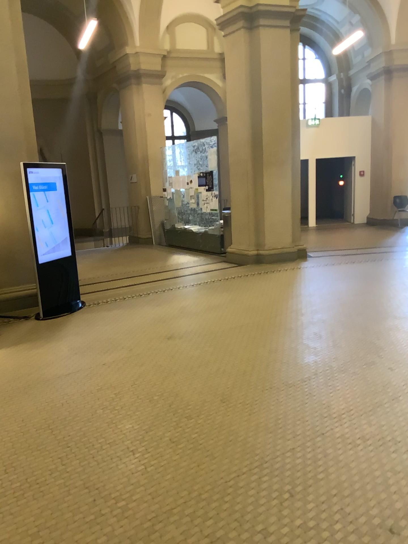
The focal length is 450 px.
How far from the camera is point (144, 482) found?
230 cm

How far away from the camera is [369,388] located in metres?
3.18

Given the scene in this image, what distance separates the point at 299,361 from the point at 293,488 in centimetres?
159

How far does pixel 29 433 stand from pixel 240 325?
242 centimetres

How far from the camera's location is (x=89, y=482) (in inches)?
91.3

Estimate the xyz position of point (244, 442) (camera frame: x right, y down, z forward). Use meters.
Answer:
(0.24, 1.02, 2.60)

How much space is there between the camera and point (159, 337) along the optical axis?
14.5 ft

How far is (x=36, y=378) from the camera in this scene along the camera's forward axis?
3641 millimetres

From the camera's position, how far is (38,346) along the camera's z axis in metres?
4.36

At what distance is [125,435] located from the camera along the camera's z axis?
2736mm

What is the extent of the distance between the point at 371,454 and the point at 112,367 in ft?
7.05

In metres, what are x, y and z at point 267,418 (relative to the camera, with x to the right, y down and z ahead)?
(0.41, 0.97, 2.84)

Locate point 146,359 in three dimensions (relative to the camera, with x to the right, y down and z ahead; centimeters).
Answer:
(-49, 81, 392)

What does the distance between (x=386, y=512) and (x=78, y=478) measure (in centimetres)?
152

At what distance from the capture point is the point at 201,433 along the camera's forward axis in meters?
2.72

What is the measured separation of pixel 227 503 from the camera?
2121 mm
